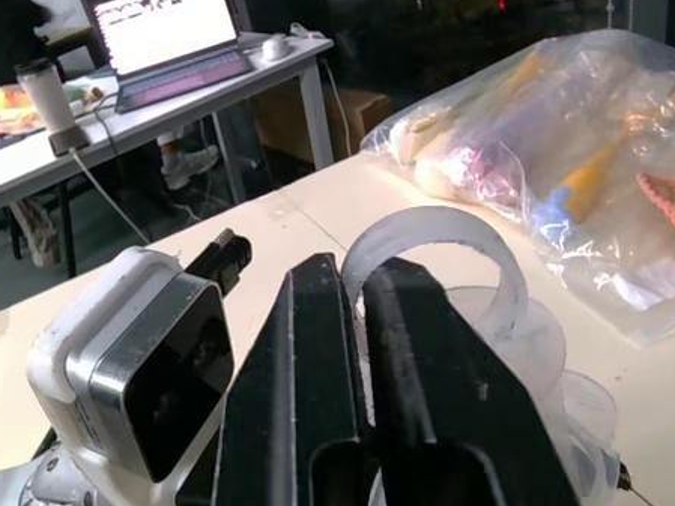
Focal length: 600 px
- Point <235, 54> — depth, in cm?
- 155.9cm
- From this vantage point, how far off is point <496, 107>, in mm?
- 634mm
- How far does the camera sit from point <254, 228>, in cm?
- 66.1cm
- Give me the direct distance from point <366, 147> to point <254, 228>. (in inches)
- 6.6in
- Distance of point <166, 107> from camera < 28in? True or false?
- false
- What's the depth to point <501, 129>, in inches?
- 23.5in
